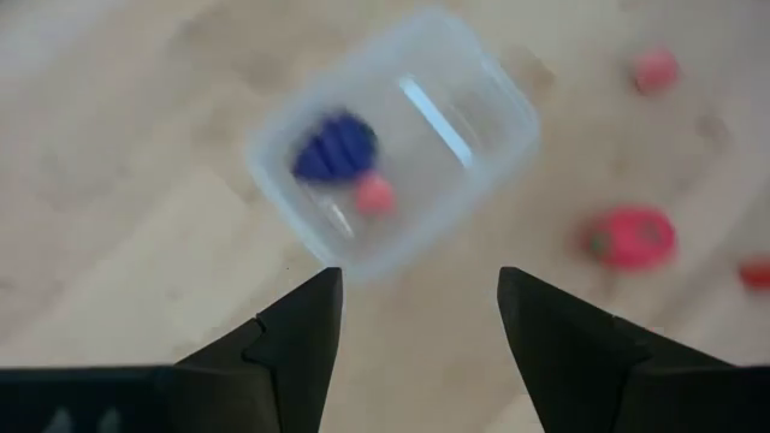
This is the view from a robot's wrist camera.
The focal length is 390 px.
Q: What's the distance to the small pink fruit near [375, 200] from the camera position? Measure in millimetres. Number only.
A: 274
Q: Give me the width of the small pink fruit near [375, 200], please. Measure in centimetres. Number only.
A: 2.6
